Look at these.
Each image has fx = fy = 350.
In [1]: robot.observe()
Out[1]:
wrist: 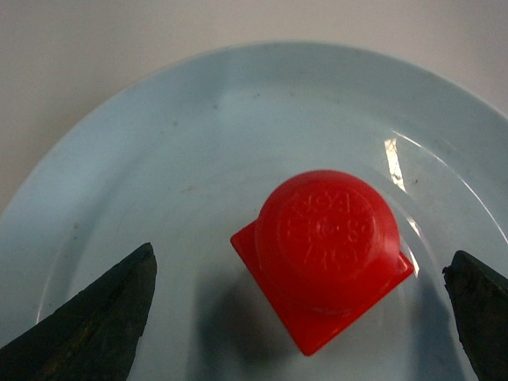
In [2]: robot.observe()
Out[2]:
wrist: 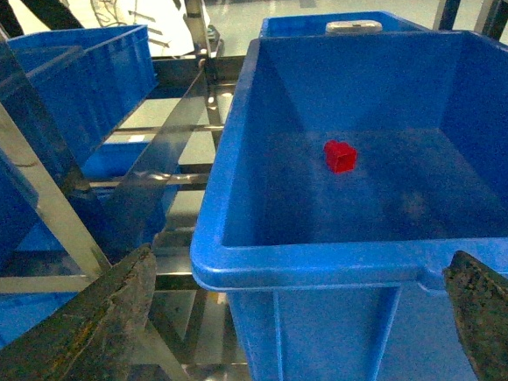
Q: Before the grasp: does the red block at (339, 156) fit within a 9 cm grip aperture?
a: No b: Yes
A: b
